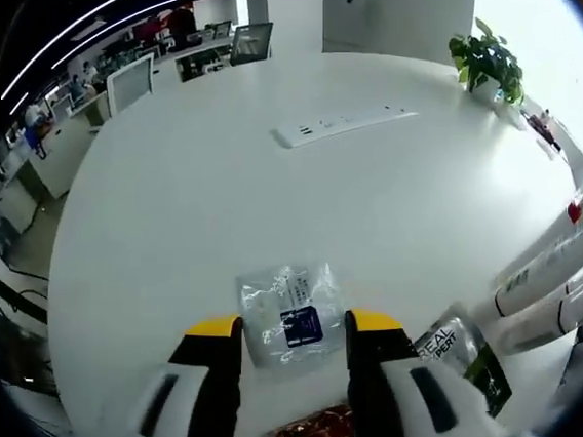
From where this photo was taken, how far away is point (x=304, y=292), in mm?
120 mm
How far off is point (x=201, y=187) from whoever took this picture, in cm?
24.7 cm
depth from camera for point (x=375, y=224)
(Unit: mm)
203 mm
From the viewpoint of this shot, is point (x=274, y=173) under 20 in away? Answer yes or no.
yes
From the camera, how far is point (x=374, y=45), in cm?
198.0 cm
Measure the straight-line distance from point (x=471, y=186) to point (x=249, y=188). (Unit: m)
0.306 m
